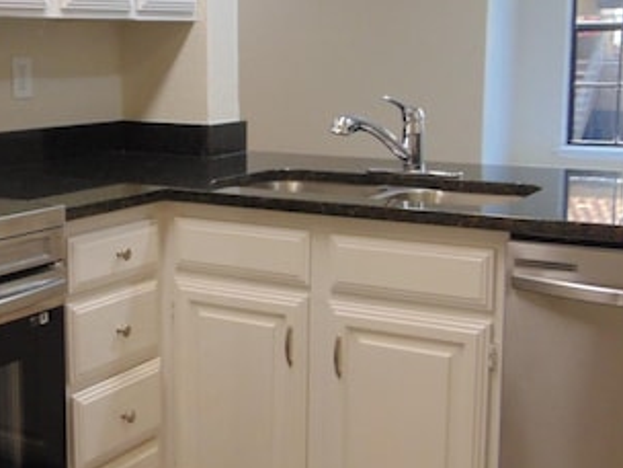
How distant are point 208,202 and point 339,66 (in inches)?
136

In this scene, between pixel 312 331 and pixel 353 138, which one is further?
pixel 353 138

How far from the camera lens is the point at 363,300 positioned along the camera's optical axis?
2126 millimetres

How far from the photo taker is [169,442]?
241 centimetres

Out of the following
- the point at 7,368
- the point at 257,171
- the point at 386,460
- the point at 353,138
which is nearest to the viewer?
the point at 7,368

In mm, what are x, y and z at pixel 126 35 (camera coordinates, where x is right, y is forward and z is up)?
(-598, 2989, 638)

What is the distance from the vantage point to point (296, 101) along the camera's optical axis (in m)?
5.72

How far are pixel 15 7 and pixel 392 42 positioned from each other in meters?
3.39

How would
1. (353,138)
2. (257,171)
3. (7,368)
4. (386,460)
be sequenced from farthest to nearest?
(353,138) → (257,171) → (386,460) → (7,368)

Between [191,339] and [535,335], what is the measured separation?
84 centimetres

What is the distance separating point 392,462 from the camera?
7.07ft

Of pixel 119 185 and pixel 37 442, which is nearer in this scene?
pixel 37 442

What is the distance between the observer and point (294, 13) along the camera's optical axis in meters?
5.63

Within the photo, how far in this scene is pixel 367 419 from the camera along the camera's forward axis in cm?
217

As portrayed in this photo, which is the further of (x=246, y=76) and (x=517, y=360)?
(x=246, y=76)

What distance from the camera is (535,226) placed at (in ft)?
6.30

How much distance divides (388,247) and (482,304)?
0.23 meters

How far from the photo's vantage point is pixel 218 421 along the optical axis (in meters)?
2.35

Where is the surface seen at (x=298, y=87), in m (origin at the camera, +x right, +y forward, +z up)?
(-0.08, 5.70, 0.88)

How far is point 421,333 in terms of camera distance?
6.81 ft

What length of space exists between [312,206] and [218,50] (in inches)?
39.6

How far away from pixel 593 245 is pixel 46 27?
1.68 m

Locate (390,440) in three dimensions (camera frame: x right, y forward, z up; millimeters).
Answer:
(172, 2150, -458)
